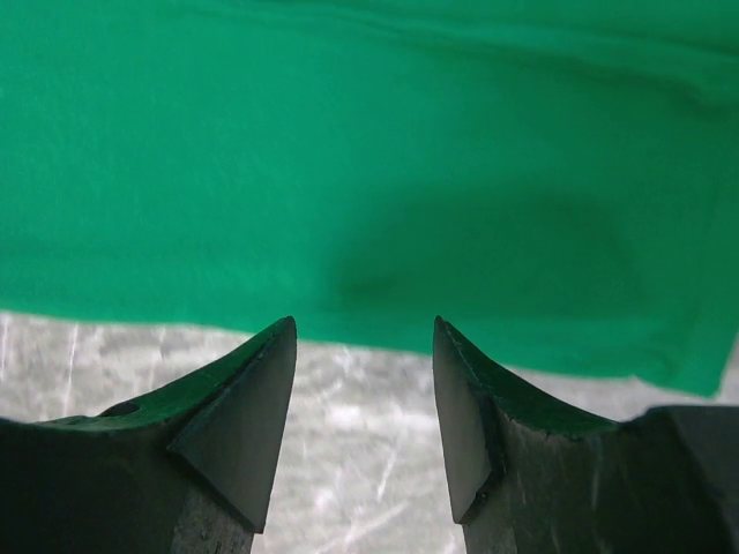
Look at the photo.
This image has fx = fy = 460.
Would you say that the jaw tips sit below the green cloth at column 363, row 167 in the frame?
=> Yes.
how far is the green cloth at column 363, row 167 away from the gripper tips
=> 0.06 m away.
